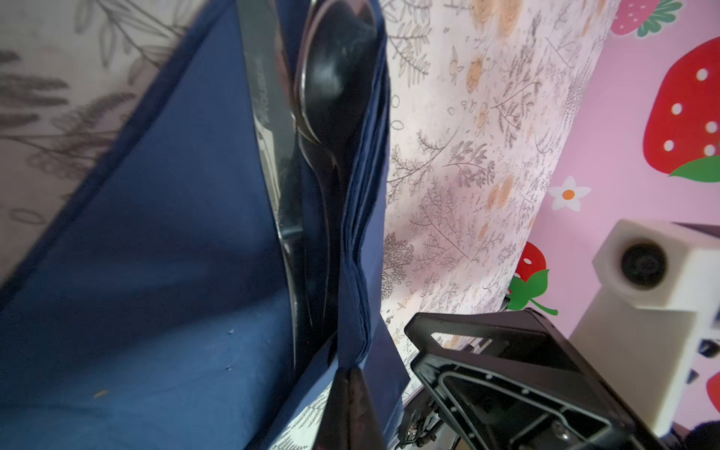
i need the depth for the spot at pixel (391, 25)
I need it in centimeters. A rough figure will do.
11 cm
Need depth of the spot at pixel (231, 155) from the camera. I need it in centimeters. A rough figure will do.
8 cm
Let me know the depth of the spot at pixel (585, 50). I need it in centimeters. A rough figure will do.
33 cm
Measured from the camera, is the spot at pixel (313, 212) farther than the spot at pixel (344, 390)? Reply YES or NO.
YES
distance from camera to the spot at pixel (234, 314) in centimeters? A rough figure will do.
11 cm
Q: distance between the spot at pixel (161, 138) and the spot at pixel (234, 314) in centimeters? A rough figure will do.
7 cm
